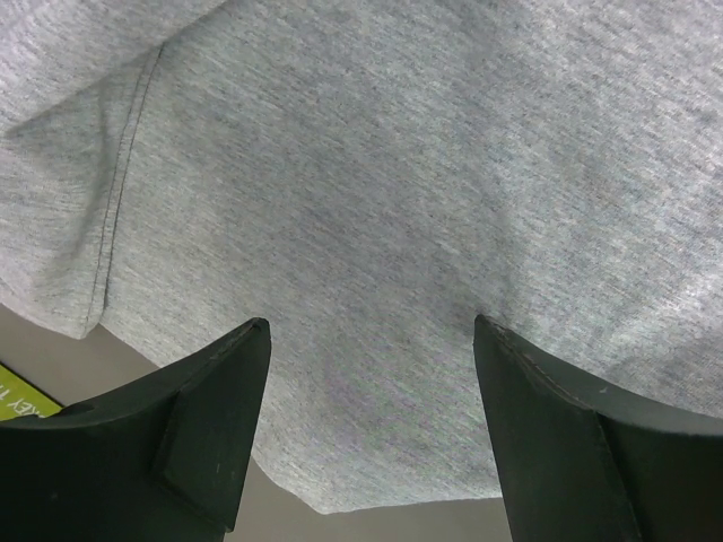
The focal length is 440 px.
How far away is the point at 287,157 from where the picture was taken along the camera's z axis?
142 mm

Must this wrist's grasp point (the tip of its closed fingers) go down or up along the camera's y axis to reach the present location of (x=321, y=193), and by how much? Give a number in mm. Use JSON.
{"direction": "up", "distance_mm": 45}

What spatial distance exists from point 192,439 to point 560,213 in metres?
0.11

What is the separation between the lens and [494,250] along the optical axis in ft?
0.44

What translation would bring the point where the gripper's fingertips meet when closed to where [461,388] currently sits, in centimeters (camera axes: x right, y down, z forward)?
(3.2, 2.2, 0.6)

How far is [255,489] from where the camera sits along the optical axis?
0.22 m

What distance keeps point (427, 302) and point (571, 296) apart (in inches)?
1.74

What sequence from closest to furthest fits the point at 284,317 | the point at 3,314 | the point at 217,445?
the point at 217,445 < the point at 284,317 < the point at 3,314

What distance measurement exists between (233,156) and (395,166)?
55 millimetres

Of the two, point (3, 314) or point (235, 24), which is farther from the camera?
point (3, 314)

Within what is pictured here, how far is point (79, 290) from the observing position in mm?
180

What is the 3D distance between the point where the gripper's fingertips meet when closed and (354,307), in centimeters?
1.2

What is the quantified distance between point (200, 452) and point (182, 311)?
0.337 ft

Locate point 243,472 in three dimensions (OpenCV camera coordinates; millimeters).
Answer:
(-34, 55, 120)

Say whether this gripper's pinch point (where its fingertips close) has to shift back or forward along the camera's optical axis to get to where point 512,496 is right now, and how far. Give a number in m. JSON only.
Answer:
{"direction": "back", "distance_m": 0.040}

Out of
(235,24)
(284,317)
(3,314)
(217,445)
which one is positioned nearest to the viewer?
(217,445)

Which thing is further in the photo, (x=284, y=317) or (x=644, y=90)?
(x=284, y=317)

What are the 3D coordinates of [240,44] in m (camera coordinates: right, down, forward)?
(-0.038, -0.068, 0.130)

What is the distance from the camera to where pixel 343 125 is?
0.13 m

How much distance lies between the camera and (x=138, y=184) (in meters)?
0.16

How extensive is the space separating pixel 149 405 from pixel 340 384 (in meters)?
0.10

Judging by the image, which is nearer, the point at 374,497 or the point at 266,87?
the point at 266,87

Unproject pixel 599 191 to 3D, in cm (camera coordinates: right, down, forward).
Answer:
(6.3, -2.2, 12.0)

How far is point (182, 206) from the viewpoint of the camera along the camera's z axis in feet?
0.53

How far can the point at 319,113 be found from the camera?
0.436ft

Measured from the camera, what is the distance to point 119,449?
0.06m

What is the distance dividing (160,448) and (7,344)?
21.5 cm
